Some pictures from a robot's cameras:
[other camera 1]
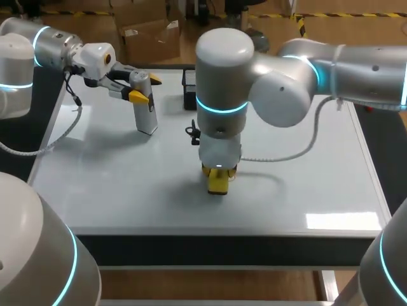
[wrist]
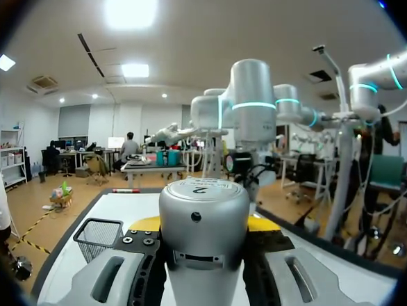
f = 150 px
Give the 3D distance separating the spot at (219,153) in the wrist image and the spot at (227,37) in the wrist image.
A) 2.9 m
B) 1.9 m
B
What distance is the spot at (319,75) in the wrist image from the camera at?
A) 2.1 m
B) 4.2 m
A
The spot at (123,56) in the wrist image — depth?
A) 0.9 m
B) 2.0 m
B
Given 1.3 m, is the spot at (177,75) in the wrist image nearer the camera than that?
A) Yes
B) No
B
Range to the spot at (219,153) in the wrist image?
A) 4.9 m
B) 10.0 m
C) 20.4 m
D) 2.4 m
D
